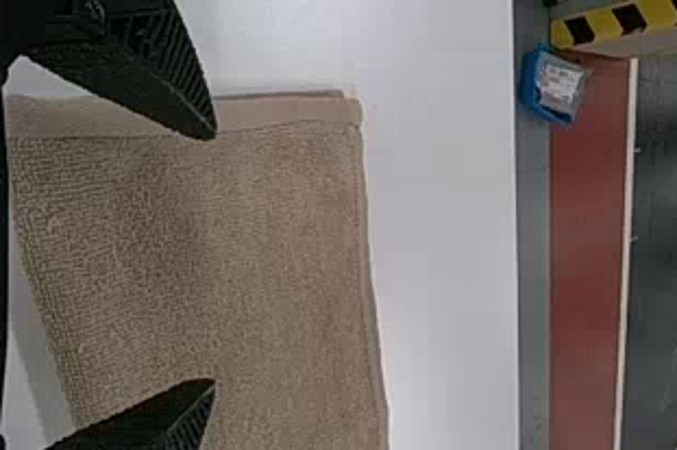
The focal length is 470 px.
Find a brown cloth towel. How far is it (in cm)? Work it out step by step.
Position in the image: (192, 240)
Edge pixels: (45, 319), (371, 298)
Size in pixels = sqrt((371 - 45)^2 + (319 - 298)^2) = 327 px
Physical size: about 16.8 cm
Depth = focal length * physical size / size in pixels = 470 * 16.8 / 327 = 24.1 cm
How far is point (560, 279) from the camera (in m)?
2.31
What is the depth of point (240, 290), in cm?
24.2
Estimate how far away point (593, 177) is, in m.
2.41
